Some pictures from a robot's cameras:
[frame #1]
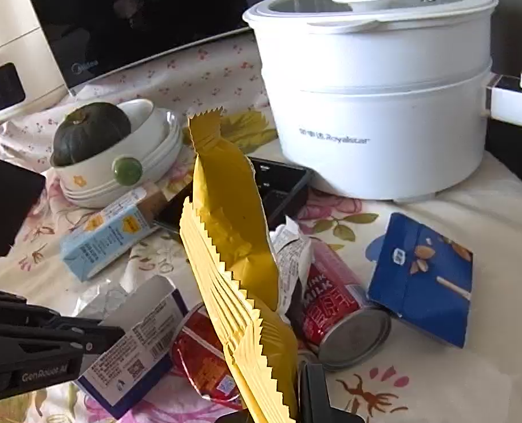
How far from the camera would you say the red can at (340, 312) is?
9.4 inches.
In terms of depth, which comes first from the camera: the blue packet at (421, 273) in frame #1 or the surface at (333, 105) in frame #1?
The blue packet at (421, 273) in frame #1.
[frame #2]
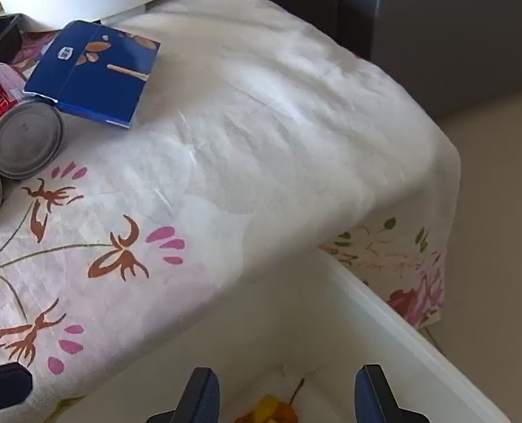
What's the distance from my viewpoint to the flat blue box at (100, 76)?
9.7 inches.
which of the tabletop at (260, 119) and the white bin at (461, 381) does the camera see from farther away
The tabletop.
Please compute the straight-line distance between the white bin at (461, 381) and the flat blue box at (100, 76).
11.2 inches.
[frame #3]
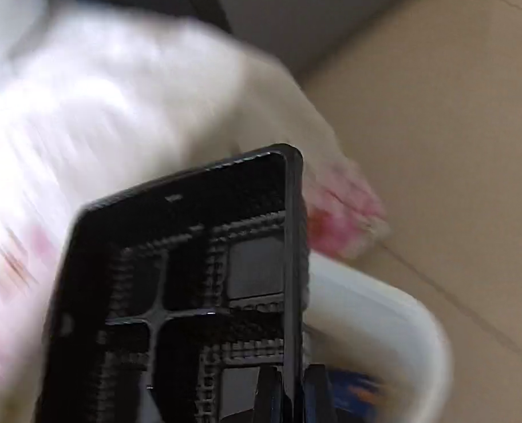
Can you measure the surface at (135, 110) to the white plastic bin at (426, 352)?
8.9 inches.
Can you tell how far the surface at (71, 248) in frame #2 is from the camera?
8.4 inches.
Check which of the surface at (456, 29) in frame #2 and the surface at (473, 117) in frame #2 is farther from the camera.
The surface at (473, 117) in frame #2.
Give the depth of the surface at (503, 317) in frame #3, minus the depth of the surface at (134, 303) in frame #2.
9.6 inches.
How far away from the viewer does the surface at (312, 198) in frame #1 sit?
16.4 inches.
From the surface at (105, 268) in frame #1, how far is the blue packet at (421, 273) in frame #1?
12.0 inches.
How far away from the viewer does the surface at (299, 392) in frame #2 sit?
17.4 inches.
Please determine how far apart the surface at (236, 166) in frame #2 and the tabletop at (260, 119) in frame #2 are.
1.6 inches.
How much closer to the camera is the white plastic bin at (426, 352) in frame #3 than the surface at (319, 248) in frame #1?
3.2 inches.
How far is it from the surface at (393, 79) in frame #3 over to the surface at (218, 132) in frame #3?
19.1 inches.
